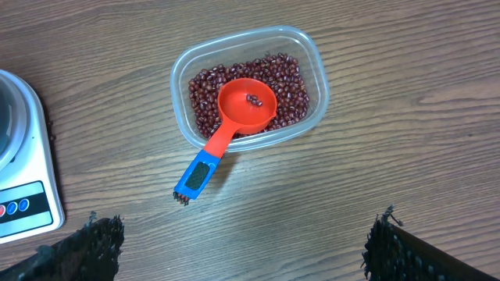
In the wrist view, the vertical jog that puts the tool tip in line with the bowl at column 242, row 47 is 1.9 in up.
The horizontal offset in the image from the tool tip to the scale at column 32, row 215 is 10.2 in left.
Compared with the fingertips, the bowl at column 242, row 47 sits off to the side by 0.3 in left.
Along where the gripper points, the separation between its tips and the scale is 6.4 in.
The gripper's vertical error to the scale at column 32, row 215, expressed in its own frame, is 5.4 in down.
